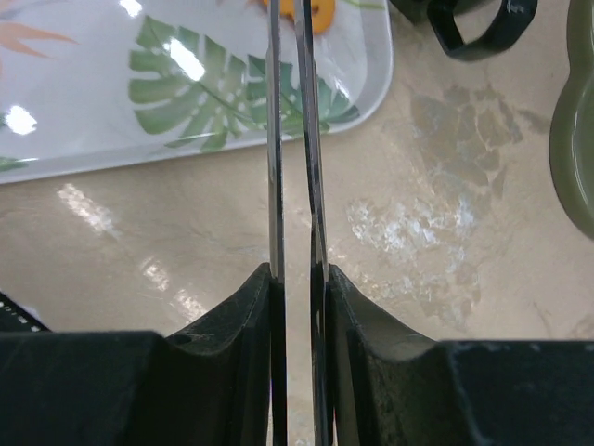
**Question:** From the camera's viewpoint, is pixel 454,186 closer in than pixel 87,188?
**Answer:** no

**Question:** In three-dimensional space, how far apart are pixel 361,172 and pixel 129,328?
**Answer:** 7.0 inches

**Question:** Distance from camera: which is greater, pixel 554,89 or pixel 129,328?
**Answer:** pixel 554,89

**Question:** how far is it pixel 544,236 to pixel 352,149
**Answer:** 6.6 inches

**Question:** If you stretched a string from pixel 87,188 straight to pixel 454,186, how long would it be?
**Answer:** 9.4 inches

**Question:** How far does the camera sit from pixel 361,172?
**Answer:** 9.6 inches

**Question:** Work out how far pixel 544,236 is from the camera's viewpoint.
**Answer:** 10.9 inches

